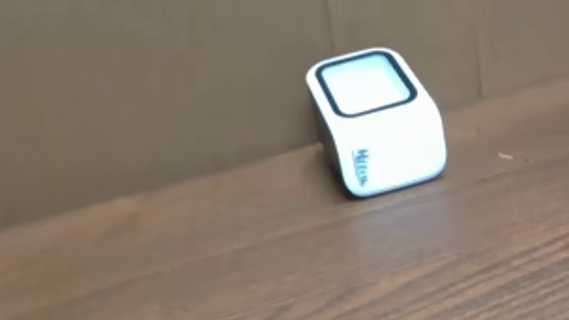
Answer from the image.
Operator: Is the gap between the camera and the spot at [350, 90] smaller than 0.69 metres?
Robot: yes
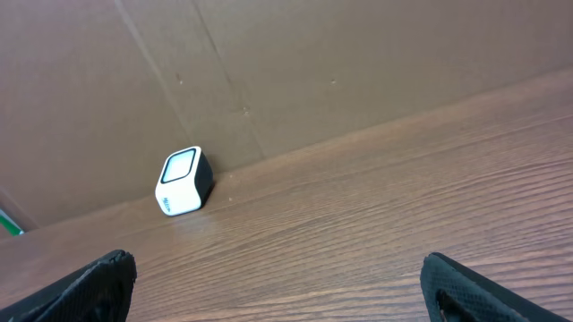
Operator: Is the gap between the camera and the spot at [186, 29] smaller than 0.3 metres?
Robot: no
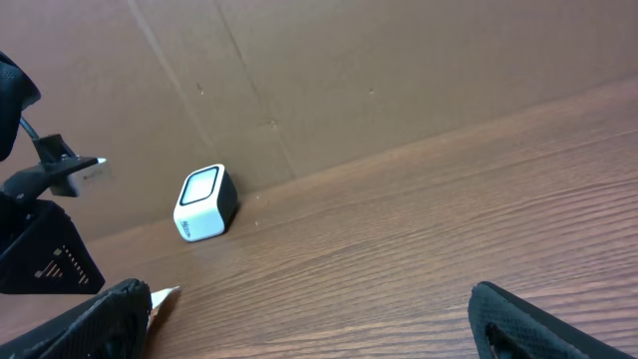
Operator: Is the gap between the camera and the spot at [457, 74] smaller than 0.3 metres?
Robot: no
